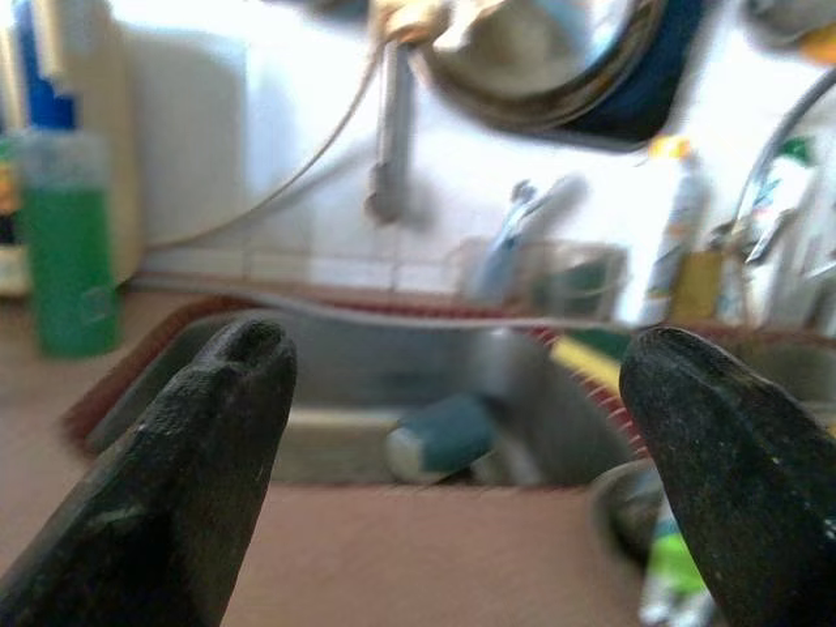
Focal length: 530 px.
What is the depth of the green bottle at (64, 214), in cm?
38.6
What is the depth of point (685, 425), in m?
0.08
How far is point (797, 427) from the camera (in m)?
0.07
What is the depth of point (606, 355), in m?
0.48
